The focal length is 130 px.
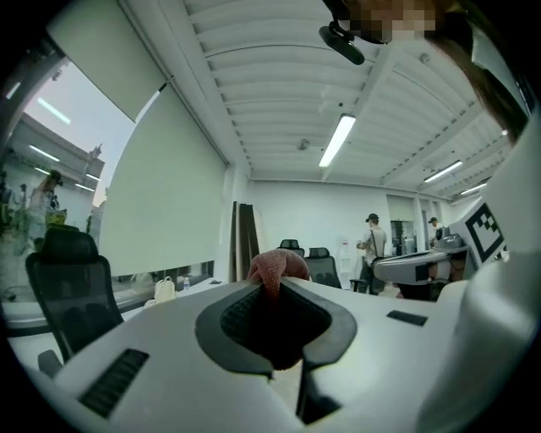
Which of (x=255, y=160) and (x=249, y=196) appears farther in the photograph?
(x=249, y=196)

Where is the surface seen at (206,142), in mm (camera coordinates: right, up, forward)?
(-978, 1131, 1669)

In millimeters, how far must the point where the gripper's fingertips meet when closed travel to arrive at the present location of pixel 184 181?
1672

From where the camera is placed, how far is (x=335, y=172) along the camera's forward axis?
3107 mm

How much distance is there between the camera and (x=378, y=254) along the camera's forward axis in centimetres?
162.4

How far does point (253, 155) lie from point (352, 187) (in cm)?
283.0

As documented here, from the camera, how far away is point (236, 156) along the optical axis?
7.695 ft

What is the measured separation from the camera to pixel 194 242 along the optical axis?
1.554 metres

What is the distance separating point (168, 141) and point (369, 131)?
293.6 cm

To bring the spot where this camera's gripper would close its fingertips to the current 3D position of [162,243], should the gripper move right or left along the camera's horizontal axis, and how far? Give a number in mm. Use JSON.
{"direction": "left", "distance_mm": 1085}

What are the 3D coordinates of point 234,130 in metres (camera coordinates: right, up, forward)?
(-0.649, 1.537, 1.988)

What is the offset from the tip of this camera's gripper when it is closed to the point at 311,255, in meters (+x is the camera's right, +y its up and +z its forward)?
(0.637, -0.572, 1.829)

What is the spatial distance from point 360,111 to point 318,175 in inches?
80.12

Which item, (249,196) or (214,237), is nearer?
(214,237)

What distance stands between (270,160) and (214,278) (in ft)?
9.075

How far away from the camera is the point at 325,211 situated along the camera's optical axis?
3151 millimetres

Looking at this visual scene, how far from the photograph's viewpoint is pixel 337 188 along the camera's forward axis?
325.0cm

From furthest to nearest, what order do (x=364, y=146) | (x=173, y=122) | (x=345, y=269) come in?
(x=345, y=269)
(x=364, y=146)
(x=173, y=122)

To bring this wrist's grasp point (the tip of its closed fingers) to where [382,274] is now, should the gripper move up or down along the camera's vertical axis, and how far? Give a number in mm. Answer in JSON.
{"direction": "down", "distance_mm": 26}

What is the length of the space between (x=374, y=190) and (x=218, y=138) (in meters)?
4.178

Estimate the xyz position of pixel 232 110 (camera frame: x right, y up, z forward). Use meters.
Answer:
(-0.593, 1.622, 1.574)

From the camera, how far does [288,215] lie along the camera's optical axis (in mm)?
3197

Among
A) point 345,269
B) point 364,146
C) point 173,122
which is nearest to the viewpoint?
point 173,122

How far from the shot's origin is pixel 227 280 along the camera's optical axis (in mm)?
2091

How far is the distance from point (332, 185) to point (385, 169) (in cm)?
151.1

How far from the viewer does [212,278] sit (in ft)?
6.753

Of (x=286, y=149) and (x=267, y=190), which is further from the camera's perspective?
(x=267, y=190)
